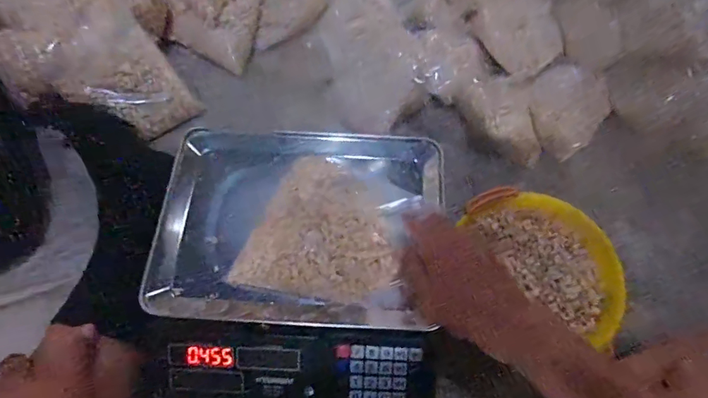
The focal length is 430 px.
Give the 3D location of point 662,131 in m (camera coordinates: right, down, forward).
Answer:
(0.491, -0.107, 0.670)

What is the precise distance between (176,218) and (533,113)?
1.754 feet

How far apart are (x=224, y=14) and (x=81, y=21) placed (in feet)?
0.700

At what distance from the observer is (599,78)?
665 mm

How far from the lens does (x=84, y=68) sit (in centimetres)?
66.9

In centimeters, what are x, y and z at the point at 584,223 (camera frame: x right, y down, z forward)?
(29.5, 3.2, 53.7)

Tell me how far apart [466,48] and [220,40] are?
0.415 metres

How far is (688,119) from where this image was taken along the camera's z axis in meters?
0.650

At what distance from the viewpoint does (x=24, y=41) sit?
25.55 inches

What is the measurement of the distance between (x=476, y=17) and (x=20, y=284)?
2.602ft

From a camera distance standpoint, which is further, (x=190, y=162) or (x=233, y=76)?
(x=233, y=76)

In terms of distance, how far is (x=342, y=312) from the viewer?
1.556 feet

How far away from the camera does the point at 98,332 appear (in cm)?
48.0

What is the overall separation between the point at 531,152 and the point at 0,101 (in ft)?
2.539

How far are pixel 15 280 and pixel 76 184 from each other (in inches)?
5.88

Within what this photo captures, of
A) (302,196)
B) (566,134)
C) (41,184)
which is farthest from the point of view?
(566,134)

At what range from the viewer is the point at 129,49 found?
69.6 cm

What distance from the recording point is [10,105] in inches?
24.16

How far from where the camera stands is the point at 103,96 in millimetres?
665

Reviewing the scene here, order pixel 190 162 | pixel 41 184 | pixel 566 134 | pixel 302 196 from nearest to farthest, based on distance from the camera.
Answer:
pixel 302 196 < pixel 190 162 < pixel 41 184 < pixel 566 134

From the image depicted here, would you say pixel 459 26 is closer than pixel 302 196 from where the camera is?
No

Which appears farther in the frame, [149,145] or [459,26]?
[459,26]

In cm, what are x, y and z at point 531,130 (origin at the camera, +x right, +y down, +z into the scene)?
(27.9, -10.7, 66.5)
